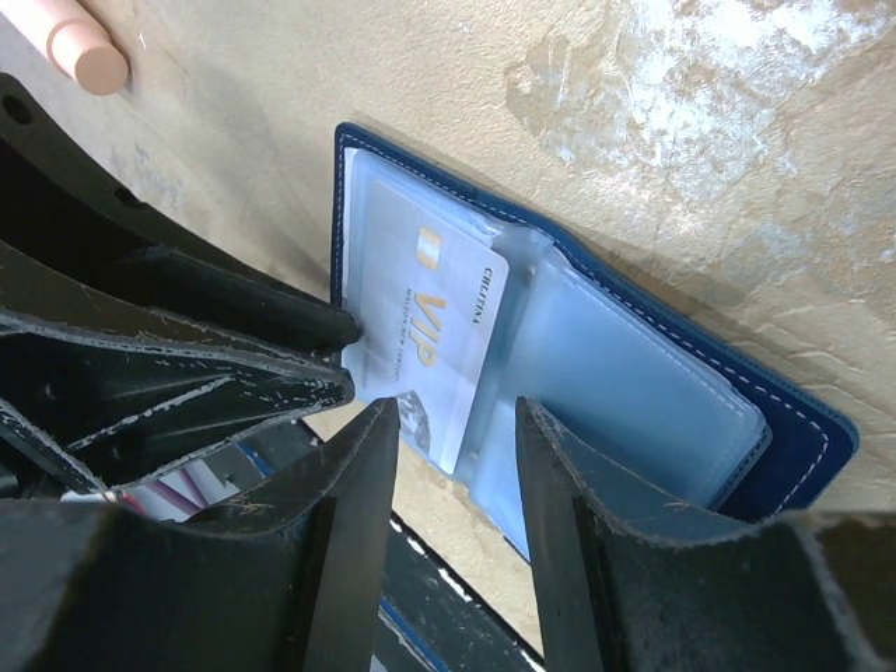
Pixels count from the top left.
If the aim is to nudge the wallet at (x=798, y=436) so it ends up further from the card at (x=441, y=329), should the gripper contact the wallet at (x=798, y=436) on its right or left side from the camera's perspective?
left
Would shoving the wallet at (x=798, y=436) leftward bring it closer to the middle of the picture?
yes
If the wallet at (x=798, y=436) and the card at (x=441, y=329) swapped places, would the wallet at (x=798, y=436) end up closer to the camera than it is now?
no
